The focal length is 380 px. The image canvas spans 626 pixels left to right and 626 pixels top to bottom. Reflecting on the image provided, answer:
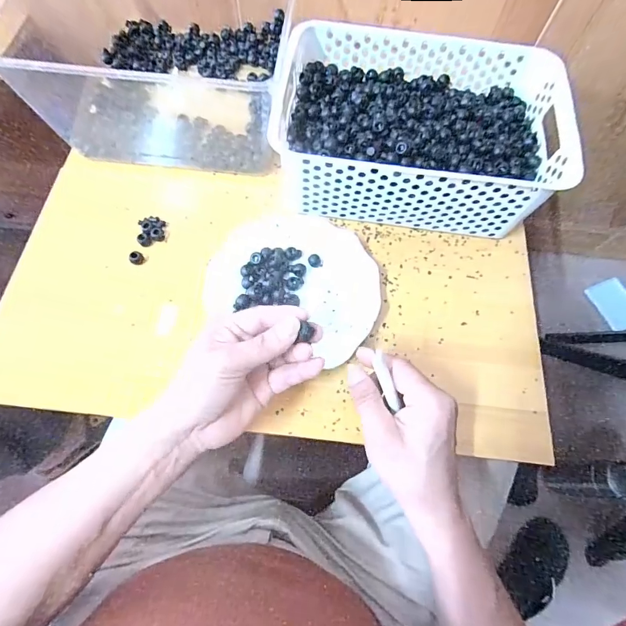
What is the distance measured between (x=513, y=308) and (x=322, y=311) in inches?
8.63

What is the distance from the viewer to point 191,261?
446 millimetres

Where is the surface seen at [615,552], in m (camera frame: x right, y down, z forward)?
(0.601, 0.475, 0.748)

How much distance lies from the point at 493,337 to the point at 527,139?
0.227 m

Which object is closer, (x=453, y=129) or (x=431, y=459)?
(x=431, y=459)

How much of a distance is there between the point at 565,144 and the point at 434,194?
140 millimetres

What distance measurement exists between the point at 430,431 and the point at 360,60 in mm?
437

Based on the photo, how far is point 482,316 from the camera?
42.6 centimetres

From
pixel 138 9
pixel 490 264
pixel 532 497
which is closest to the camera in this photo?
pixel 490 264

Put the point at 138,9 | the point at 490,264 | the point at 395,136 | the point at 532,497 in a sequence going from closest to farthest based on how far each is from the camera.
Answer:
1. the point at 395,136
2. the point at 490,264
3. the point at 138,9
4. the point at 532,497

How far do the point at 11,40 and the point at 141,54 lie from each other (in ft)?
0.734

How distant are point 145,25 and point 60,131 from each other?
0.757ft

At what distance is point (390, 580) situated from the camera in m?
0.383

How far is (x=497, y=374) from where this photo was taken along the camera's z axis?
402mm

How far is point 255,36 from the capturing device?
1.821 feet

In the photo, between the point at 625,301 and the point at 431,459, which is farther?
the point at 625,301

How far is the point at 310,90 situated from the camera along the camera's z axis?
0.443 metres

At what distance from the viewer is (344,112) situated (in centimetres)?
42.9

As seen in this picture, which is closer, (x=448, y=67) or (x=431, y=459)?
(x=431, y=459)

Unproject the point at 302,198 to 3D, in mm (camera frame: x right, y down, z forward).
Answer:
(-12, -132, 432)

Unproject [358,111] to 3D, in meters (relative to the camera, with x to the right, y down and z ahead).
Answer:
(0.052, -0.230, 0.430)

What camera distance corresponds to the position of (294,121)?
425 mm

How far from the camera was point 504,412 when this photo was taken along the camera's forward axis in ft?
1.275
